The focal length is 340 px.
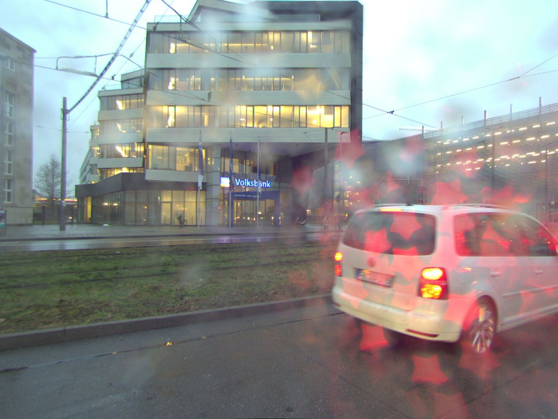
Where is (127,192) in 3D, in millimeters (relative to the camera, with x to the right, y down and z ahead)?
(-16969, -1753, 37944)

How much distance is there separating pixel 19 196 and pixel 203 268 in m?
30.1

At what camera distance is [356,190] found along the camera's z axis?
3248cm

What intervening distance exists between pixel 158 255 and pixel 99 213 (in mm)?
42028

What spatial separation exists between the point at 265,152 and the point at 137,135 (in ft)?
76.9

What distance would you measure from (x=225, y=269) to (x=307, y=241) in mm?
9263

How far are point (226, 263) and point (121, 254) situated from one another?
409 centimetres

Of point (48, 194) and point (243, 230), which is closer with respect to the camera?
point (243, 230)

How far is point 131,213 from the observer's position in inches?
1494

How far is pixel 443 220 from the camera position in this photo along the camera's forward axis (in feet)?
11.8

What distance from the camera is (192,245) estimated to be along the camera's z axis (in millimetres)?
14103

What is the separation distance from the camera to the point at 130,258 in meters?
9.76

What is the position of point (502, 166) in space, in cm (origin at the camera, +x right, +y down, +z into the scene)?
(4937, -922, 7701)

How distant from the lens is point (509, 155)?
7588cm

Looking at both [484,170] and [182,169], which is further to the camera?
[484,170]

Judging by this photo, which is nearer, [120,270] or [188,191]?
[120,270]

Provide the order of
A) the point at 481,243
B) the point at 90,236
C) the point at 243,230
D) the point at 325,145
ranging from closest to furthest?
the point at 481,243 < the point at 90,236 < the point at 243,230 < the point at 325,145

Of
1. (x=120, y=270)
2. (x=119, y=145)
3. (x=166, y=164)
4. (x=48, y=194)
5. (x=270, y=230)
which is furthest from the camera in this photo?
(x=48, y=194)

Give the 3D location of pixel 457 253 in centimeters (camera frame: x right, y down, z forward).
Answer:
(186, 44, 361)

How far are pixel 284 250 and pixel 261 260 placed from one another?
2564mm

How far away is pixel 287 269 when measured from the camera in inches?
321

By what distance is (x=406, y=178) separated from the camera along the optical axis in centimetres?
4152

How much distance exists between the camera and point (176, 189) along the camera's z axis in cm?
3792
